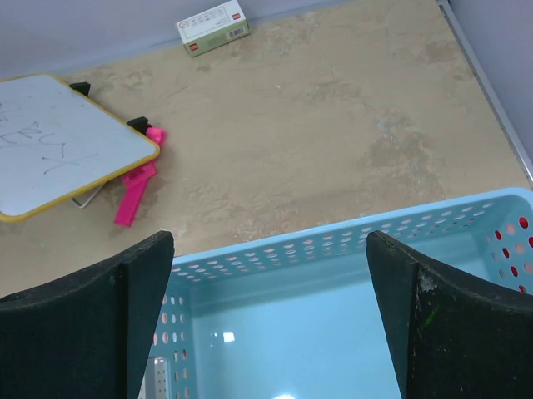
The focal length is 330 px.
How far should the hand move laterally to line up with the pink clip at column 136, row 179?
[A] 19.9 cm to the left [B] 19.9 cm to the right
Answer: A
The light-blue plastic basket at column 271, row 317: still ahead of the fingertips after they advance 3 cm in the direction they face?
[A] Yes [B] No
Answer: A
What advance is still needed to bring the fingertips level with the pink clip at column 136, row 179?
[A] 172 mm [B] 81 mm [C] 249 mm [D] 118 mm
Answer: C
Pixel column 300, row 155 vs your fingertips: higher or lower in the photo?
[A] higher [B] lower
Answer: A
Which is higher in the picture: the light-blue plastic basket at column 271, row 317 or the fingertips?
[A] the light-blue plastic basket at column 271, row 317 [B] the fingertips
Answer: B
